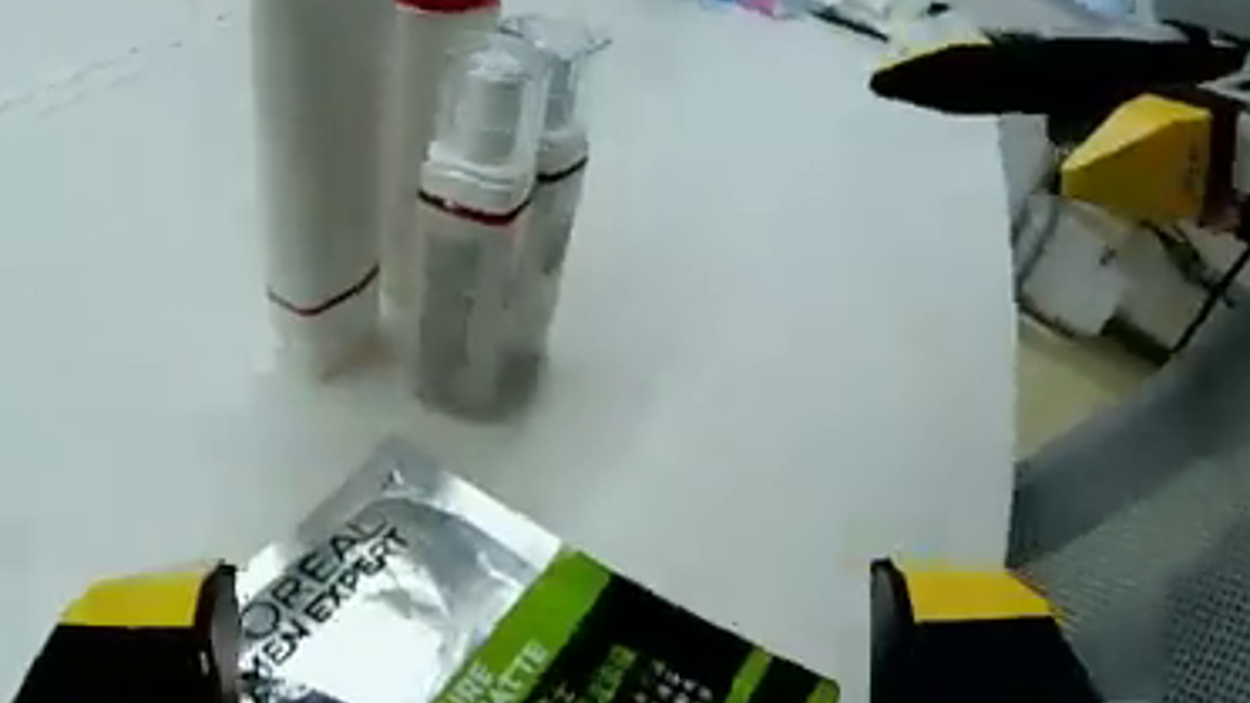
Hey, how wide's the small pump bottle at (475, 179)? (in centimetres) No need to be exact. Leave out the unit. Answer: 3
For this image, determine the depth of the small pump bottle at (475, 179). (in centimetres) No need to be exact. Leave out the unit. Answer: 18
